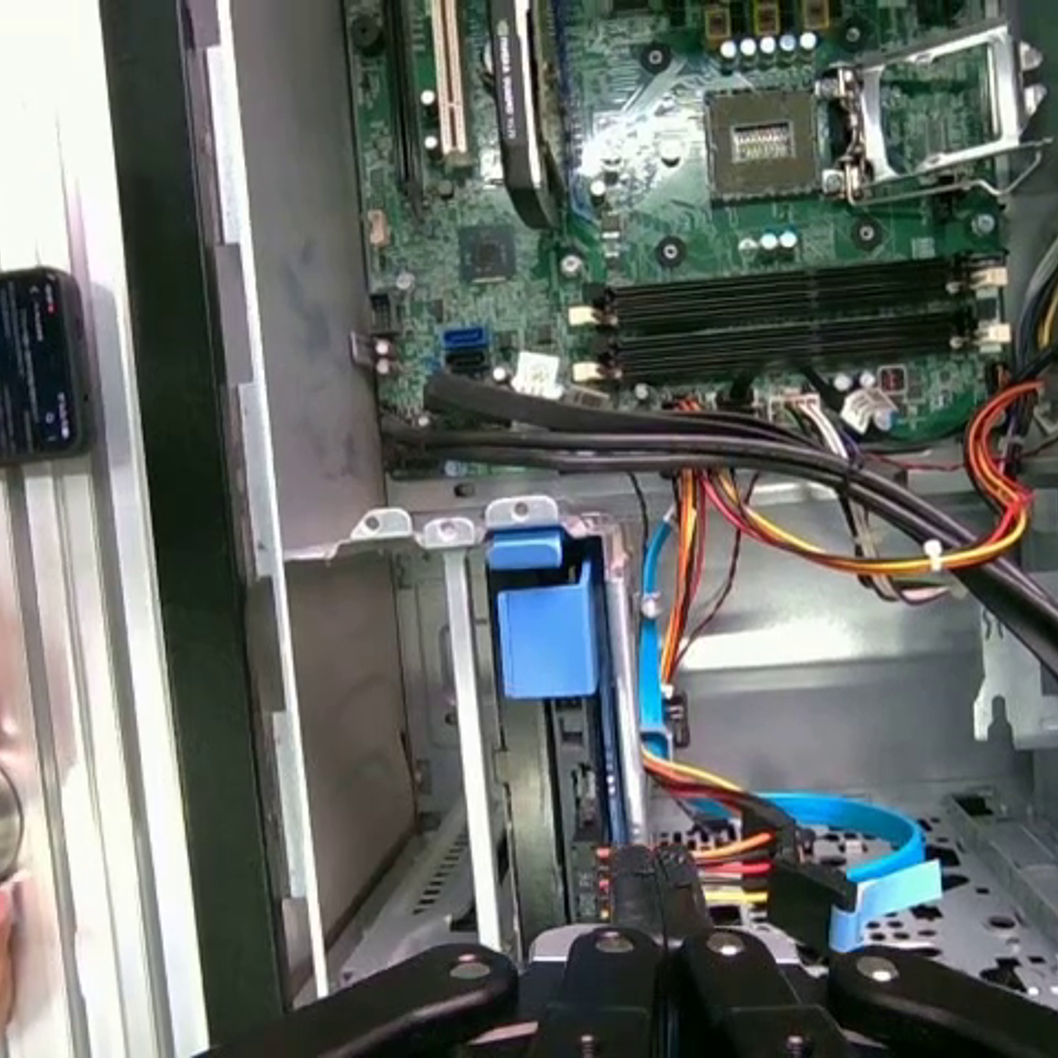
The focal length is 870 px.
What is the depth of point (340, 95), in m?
0.338
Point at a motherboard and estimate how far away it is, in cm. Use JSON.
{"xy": [607, 219], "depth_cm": 33.7}
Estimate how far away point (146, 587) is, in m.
0.380
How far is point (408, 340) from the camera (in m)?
0.346
